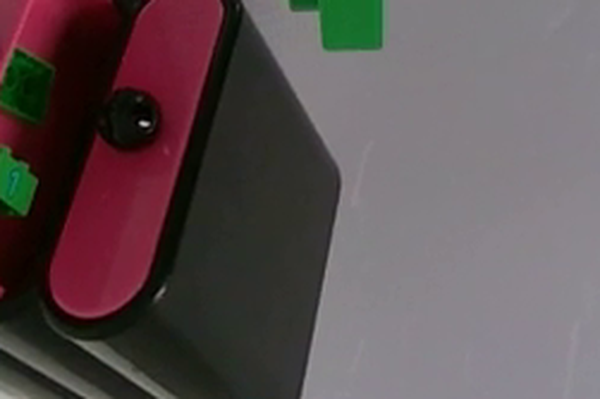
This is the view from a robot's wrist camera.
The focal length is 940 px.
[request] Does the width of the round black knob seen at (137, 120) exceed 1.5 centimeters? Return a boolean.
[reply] true
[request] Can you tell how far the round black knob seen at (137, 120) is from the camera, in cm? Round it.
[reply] 43 centimeters
